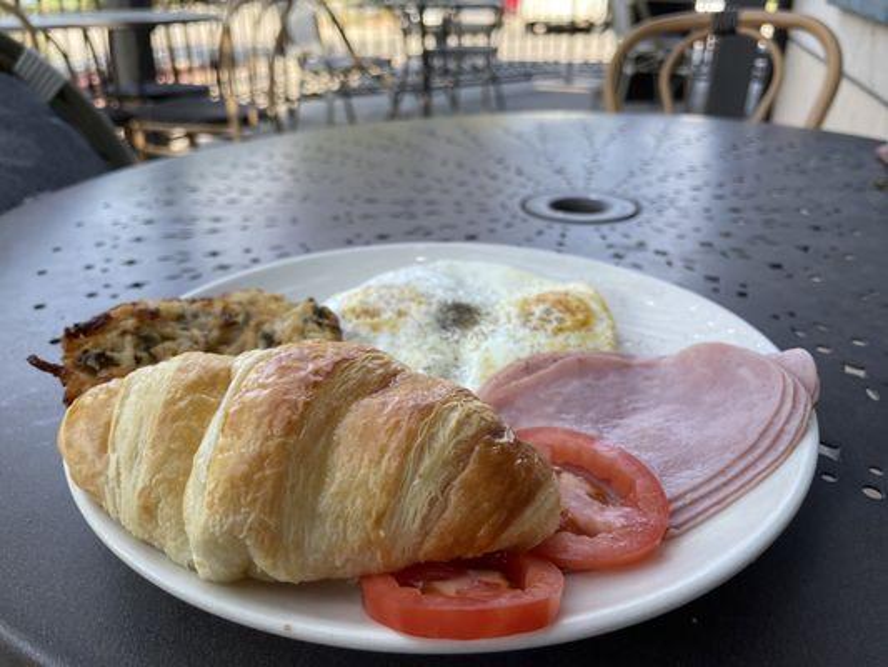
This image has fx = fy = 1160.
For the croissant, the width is 3.0 inches.
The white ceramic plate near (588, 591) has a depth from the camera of 14.2 inches.
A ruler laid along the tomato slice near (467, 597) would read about 2.3 inches.
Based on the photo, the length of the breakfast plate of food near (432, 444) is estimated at 9.8 inches.
